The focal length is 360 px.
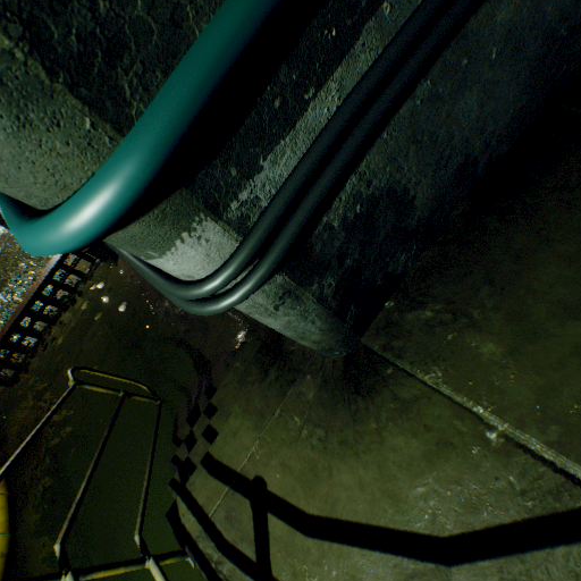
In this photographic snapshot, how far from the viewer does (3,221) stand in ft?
35.0

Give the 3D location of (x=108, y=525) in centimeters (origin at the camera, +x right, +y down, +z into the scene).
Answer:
(-193, 248, 382)

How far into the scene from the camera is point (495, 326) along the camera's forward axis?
5.95ft

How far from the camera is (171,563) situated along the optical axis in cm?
328

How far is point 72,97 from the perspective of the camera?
721 millimetres

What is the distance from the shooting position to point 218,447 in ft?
7.66

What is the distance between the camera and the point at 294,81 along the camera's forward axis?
3.53ft

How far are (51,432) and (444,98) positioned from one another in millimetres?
5994

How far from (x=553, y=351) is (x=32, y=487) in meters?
5.70

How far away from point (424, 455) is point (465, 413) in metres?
0.27

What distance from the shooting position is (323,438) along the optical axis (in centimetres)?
202

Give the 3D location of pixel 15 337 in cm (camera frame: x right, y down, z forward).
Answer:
(-526, 89, 668)

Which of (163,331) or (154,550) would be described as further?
(163,331)

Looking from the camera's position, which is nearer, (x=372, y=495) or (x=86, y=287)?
(x=372, y=495)

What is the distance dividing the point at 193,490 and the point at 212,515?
0.21 meters

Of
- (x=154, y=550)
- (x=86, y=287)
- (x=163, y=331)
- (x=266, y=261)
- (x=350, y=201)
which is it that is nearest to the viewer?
(x=266, y=261)

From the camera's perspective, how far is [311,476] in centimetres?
197

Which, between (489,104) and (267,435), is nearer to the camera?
(489,104)

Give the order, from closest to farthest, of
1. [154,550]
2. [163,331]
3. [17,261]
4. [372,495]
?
1. [372,495]
2. [154,550]
3. [163,331]
4. [17,261]

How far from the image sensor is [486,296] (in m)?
1.89

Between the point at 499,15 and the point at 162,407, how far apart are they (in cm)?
426

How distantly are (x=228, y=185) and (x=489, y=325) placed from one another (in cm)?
145

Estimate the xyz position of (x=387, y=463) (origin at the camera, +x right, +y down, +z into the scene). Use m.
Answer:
(0.46, 0.83, 1.81)
